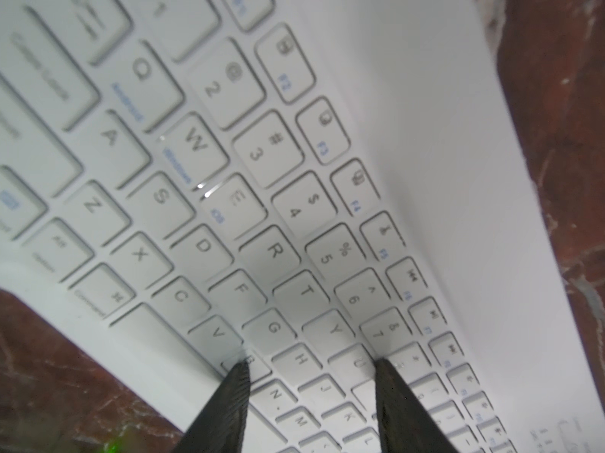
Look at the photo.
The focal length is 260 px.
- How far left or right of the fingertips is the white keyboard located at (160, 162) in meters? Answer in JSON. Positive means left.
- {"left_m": 0.040}
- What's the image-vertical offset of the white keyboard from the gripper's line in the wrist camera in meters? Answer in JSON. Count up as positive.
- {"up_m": 0.072}
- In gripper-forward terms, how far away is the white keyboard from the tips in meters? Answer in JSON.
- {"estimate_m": 0.005}
